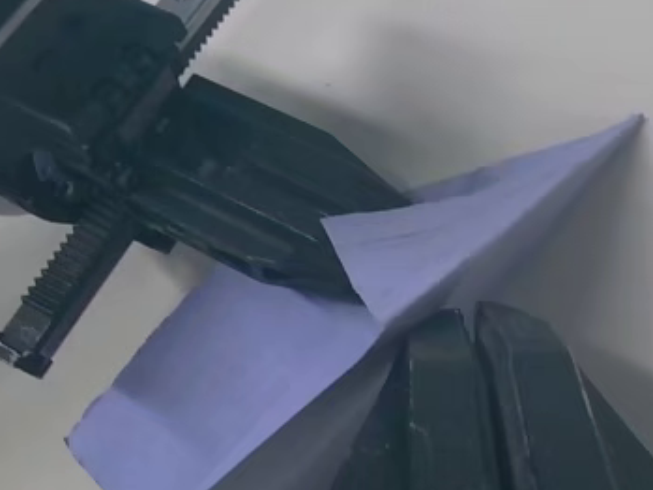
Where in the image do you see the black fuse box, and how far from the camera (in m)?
I'd need a view that shows the black fuse box, and this one doesn't.

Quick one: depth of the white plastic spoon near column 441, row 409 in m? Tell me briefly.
I can't spot any white plastic spoon.

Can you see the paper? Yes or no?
yes

